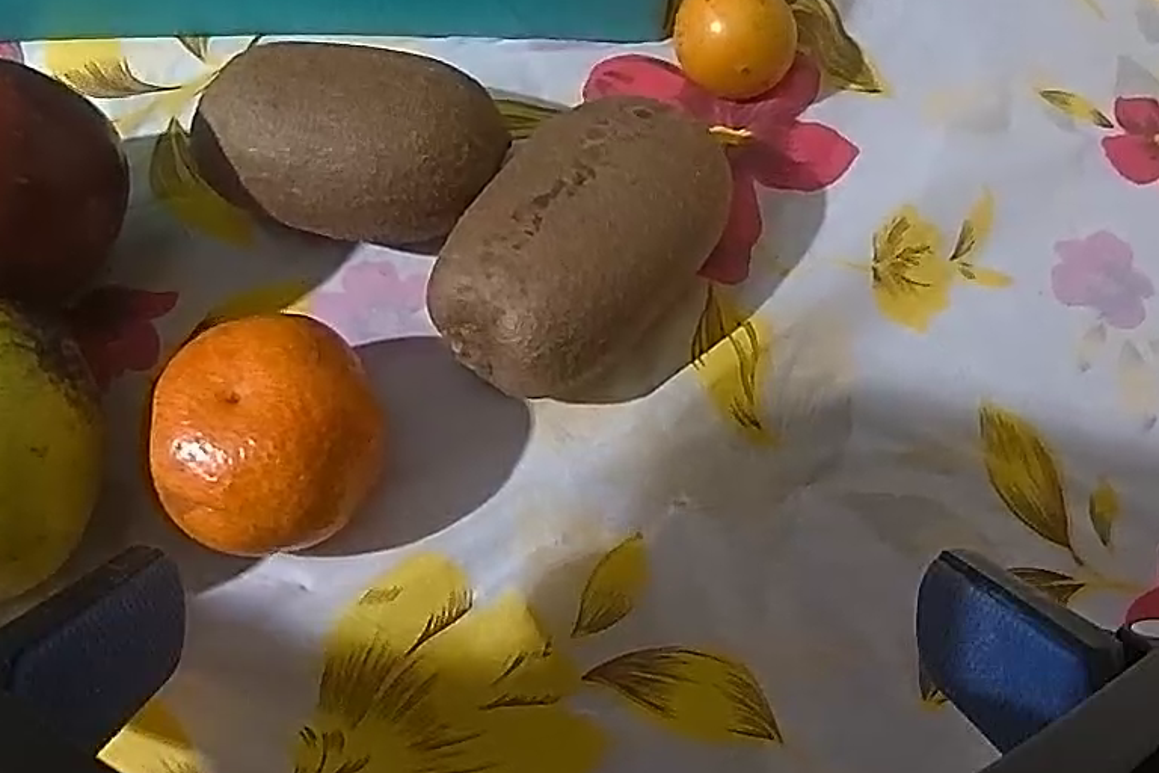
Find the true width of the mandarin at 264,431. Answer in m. Somewhere near 0.043 meters.
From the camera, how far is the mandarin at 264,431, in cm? 18.6 centimeters, roughly.
